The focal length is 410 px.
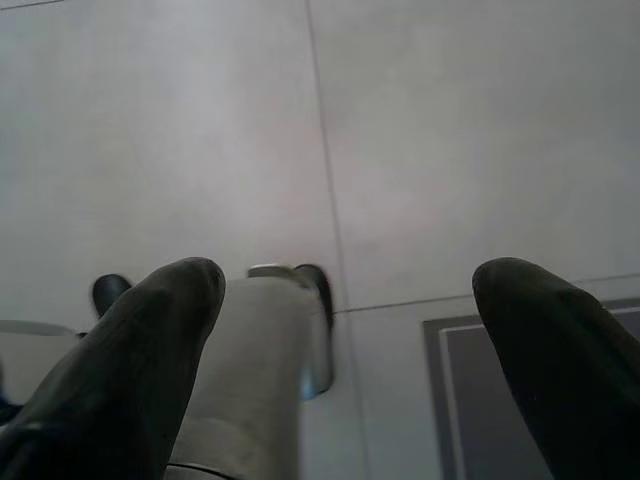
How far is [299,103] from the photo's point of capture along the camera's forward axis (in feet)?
2.110

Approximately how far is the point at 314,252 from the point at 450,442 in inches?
14.38

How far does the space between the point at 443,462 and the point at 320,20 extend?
728 millimetres

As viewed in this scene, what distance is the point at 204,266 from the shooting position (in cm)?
10.1

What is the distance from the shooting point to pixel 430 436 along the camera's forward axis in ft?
2.060

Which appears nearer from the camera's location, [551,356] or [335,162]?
[551,356]

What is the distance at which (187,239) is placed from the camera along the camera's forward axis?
0.647m

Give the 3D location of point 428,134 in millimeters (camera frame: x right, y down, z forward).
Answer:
(170, -158, 634)

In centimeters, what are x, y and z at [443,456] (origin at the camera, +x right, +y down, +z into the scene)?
(19.2, 34.8, 62.6)

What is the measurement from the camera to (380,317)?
0.633 meters

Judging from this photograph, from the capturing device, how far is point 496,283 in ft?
0.306

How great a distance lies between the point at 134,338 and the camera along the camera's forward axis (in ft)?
0.210

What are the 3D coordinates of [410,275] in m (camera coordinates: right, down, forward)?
(0.141, 0.064, 0.631)

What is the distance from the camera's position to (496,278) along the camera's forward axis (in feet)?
0.309

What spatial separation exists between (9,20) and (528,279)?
34.97 inches

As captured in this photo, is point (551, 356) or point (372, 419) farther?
point (372, 419)

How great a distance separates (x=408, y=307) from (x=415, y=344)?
0.059 m

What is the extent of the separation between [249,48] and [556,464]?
68.9 centimetres

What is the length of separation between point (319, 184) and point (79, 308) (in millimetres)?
444

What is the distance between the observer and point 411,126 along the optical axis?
2.083ft
